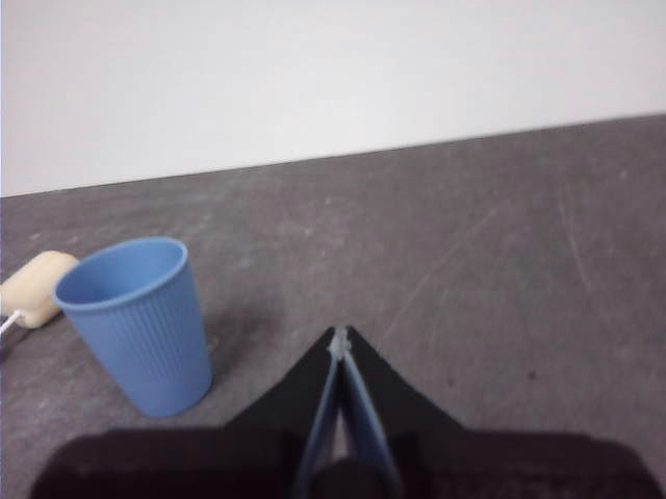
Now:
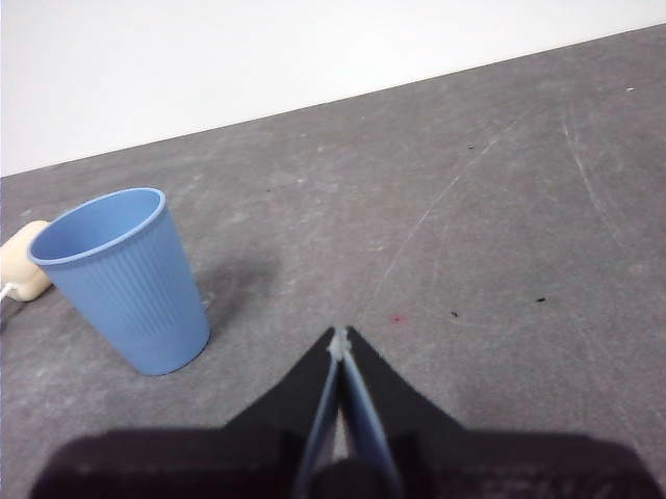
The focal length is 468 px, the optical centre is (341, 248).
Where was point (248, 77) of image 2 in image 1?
[263, 126]
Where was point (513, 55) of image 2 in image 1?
[515, 129]
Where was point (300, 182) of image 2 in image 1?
[307, 233]
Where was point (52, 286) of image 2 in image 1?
[60, 315]
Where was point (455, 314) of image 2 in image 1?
[450, 381]
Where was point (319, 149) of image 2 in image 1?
[327, 201]
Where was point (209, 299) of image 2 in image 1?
[213, 345]
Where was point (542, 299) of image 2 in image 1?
[533, 375]
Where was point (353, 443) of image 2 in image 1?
on the gripper
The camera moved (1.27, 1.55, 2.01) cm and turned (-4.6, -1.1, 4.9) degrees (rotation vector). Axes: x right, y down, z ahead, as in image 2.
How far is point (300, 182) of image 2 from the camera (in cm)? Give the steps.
Match in image 1: (307, 233)
Lens distortion: small
Corrected for the turn = (307, 233) rotated by (4.6, 1.1, -4.9) degrees = (313, 198)
Disparity in y = 198 - 182 = 16 px
Pixels from centre = 198 - 248 = -50 px
Depth = (focal length * move down - pixels from centre * move ahead) / disparity = (468 * 1.55 - (-50) * 2.01) / 16 = (725.4 - (-100.5)) / 16 = 825.9 / 16 = 51.6 cm
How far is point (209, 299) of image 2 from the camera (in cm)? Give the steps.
Match in image 1: (213, 345)
Lens distortion: small
Corrected for the turn = (213, 345) rotated by (4.6, 1.1, -4.9) degrees = (231, 316)
Disparity in x = 231 - 209 = 22 px
Pixels from centre = 231 - 341 = -110 px
Depth = (focal length * move right - pixels from centre * move ahead) / disparity = (468 * 1.27 - (-110) * 2.01) / 22 = (594.36 - (-221.1)) / 22 = 815.46 / 22 = 37.1 cm
